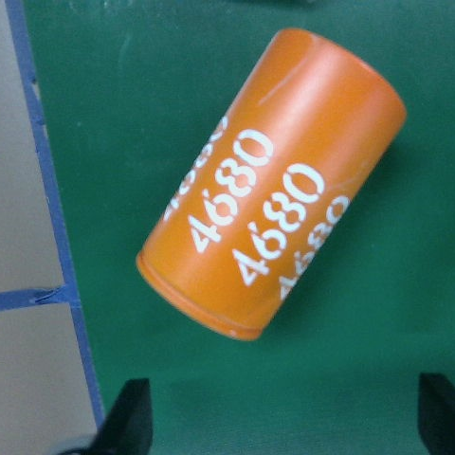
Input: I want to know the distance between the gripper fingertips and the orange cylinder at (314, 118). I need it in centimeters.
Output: 10 cm from the fingertips.
